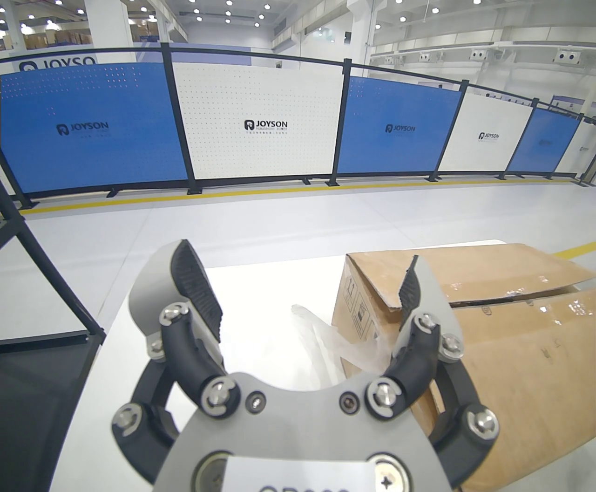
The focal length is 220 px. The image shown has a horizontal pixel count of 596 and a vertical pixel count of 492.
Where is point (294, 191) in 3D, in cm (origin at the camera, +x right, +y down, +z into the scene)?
(-10.6, -59.2, 241.1)

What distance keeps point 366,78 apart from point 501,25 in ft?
19.666

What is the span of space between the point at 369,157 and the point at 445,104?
1.032m

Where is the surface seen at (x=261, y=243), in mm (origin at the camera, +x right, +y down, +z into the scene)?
(-304, -18, 1618)

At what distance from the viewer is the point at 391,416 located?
0.055 metres

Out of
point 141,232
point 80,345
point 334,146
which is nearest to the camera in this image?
point 80,345

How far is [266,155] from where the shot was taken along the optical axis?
2.250m

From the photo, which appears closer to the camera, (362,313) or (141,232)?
(362,313)

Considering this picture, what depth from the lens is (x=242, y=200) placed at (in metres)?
2.164

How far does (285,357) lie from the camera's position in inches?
13.58

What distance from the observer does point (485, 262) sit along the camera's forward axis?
283mm

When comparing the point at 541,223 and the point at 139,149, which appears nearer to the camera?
the point at 139,149

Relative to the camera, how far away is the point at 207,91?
5.861 ft

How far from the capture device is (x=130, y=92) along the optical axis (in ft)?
5.340

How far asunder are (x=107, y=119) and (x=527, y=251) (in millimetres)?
2574

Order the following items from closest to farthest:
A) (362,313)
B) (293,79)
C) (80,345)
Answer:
(362,313)
(80,345)
(293,79)

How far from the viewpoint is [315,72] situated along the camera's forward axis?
194.6 cm

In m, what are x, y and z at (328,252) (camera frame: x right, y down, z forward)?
(0.175, 0.046, 1.587)

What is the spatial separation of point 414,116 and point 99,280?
124.92 inches

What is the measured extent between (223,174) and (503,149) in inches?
149.62

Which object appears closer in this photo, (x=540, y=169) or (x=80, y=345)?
(x=80, y=345)

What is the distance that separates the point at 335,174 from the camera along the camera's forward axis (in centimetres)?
261.4

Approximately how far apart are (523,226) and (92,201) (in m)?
4.141
